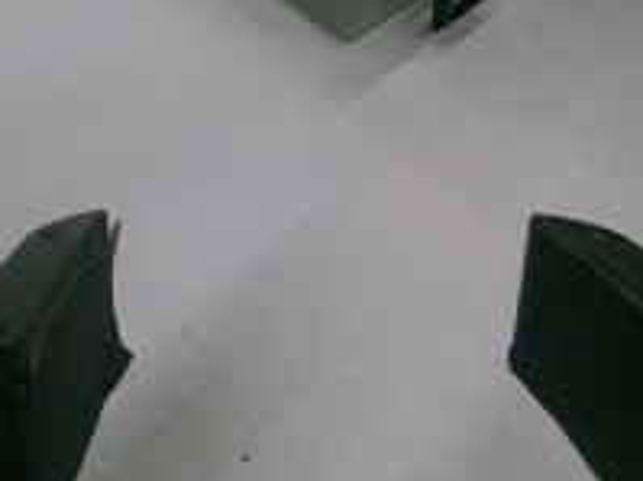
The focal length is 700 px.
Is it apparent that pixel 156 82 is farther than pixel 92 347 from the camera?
Yes

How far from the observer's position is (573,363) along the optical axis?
9.2 centimetres

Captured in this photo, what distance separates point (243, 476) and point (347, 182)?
0.08m

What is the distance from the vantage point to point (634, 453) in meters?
0.08

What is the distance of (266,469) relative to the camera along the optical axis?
13.6cm

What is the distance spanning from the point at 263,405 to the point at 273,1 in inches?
4.71

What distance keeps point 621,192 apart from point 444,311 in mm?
70

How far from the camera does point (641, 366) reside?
8.0 centimetres

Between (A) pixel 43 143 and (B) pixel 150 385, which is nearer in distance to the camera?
(B) pixel 150 385

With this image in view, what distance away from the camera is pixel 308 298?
15.8 cm

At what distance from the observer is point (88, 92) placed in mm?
171

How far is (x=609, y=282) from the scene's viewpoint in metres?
0.09

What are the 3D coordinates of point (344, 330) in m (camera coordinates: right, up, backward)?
(0.005, -0.020, -0.156)

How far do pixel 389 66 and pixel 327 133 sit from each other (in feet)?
0.11

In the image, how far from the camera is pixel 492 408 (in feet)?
0.51

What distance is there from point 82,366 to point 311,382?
0.234 ft

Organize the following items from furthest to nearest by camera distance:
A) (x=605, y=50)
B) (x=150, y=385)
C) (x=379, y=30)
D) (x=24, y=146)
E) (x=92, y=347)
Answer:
(x=605, y=50), (x=379, y=30), (x=24, y=146), (x=150, y=385), (x=92, y=347)

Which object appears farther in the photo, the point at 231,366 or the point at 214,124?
the point at 214,124

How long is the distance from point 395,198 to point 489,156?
3.3 cm

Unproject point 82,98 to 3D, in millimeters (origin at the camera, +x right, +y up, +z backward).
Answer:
(-60, 35, -170)

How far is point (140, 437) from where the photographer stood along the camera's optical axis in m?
0.13

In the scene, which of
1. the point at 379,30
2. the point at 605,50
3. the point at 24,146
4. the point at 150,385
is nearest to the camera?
the point at 150,385

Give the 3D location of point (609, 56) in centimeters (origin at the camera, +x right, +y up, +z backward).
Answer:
(8.8, 5.7, -22.9)
